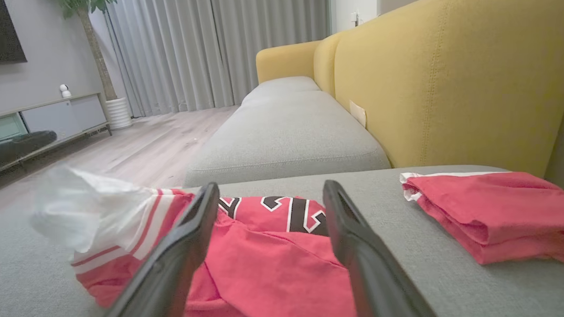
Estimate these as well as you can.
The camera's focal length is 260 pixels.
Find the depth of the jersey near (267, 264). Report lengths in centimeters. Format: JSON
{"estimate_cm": 18.3}

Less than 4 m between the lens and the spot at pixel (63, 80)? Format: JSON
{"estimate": true}

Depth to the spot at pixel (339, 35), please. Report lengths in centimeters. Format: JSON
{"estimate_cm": 163.0}

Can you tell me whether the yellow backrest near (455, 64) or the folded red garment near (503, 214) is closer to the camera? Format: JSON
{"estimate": "folded red garment"}

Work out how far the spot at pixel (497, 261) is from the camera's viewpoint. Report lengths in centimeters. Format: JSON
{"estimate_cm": 23.4}

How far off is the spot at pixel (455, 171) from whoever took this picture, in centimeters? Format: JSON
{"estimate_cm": 45.6}

